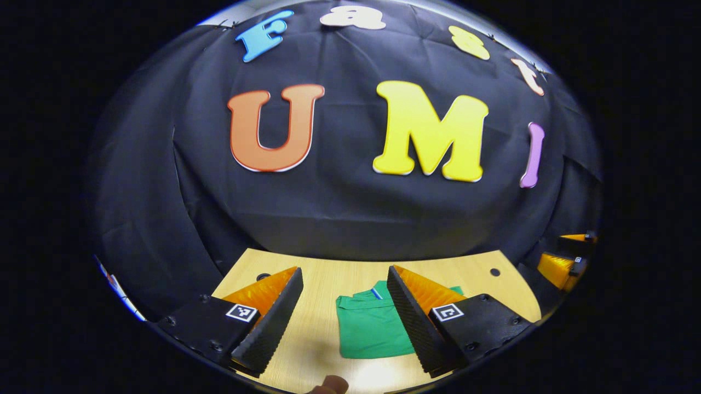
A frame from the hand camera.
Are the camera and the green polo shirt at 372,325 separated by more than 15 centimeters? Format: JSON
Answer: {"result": true}
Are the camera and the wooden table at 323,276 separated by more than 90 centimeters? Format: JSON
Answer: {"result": false}
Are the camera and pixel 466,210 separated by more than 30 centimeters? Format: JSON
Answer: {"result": true}
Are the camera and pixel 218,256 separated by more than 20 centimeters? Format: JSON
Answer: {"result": true}
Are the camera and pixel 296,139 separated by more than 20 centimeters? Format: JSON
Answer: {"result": true}
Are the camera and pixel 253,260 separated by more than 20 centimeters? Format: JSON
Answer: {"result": true}
